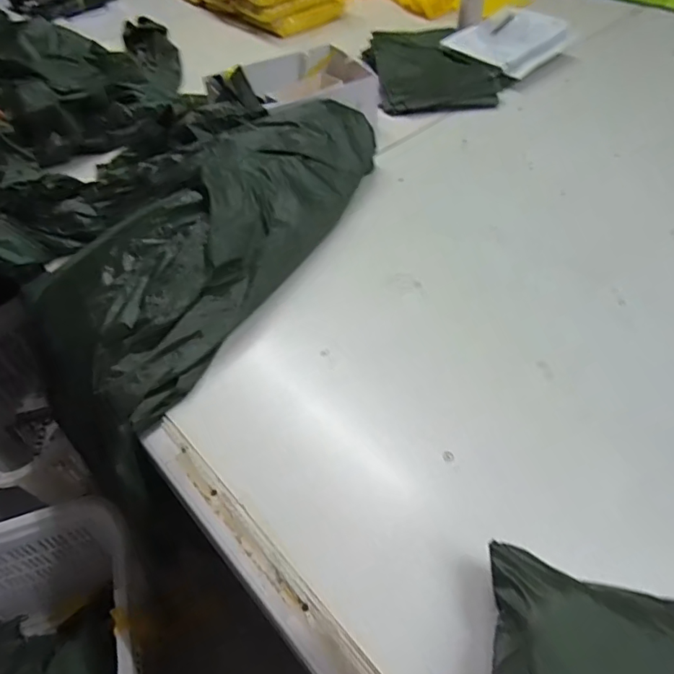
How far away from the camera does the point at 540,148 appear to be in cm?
116.3

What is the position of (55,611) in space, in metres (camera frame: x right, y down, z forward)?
(-0.735, 0.716, 1.312)

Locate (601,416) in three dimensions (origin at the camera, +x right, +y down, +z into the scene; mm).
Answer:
(372, 111, 707)

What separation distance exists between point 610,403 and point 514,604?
0.355m

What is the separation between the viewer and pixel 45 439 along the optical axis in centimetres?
153.4

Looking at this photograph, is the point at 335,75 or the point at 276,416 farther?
the point at 335,75

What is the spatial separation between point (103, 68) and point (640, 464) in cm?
179.2

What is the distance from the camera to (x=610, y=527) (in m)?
0.628

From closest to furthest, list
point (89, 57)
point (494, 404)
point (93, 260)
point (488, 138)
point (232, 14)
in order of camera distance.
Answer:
point (494, 404) → point (93, 260) → point (488, 138) → point (89, 57) → point (232, 14)

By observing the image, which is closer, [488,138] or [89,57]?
[488,138]

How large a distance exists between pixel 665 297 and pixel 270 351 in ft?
2.147

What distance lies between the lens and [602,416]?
70.7 centimetres

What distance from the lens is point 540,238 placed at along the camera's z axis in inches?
35.82

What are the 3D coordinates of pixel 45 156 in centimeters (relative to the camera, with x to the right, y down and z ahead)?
(-67.4, -41.8, 116.3)

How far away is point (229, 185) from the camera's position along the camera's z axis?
876 mm

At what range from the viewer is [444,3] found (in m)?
1.702

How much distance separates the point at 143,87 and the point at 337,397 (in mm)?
1076

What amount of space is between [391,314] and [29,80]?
1432 millimetres

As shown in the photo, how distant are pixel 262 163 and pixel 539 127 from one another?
2.279ft

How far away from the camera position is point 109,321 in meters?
0.777

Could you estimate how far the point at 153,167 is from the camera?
1026mm

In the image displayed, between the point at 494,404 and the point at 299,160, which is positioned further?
the point at 299,160

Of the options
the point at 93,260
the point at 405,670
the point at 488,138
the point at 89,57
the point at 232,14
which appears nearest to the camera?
the point at 405,670
